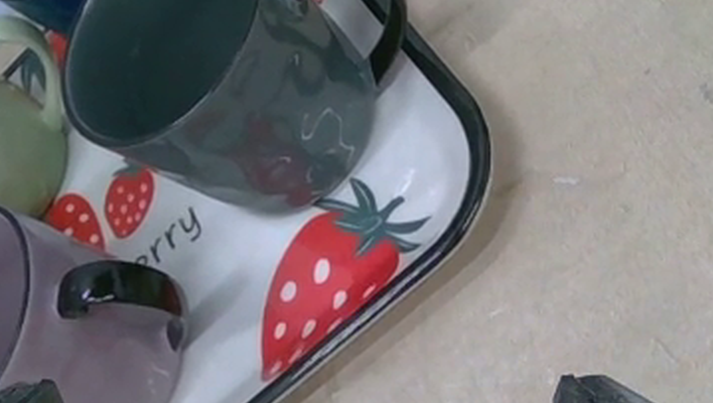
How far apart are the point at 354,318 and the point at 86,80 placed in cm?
13.1

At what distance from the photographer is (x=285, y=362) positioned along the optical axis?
0.326 m

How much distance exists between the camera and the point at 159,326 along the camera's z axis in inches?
13.10

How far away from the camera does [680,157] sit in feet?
0.919

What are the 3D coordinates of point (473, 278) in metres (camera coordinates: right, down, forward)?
(0.041, 0.028, 0.303)

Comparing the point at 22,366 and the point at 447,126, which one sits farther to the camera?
the point at 447,126

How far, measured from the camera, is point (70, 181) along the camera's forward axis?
43.3 centimetres

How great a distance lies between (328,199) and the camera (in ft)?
1.127

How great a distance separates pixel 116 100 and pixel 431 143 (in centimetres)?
11.9

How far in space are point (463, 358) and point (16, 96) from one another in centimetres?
25.7

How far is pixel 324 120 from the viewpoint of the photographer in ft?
1.030

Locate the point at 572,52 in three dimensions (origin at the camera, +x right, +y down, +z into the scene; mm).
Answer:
(79, -54, 314)

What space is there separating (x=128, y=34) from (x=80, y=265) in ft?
0.294

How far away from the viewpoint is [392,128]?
339 millimetres

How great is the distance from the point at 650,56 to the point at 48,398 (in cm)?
23.5

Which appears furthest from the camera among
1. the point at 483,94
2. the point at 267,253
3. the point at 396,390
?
the point at 267,253

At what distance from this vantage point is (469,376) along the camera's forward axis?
0.956 feet

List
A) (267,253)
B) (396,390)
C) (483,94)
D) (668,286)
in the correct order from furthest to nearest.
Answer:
(267,253), (483,94), (396,390), (668,286)

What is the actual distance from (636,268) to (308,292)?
4.91 inches

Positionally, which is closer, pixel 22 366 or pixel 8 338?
pixel 22 366

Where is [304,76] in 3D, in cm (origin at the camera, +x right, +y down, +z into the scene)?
(-1.8, -4.3, 29.8)

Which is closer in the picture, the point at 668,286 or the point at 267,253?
the point at 668,286

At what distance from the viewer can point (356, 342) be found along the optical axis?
1.046 ft
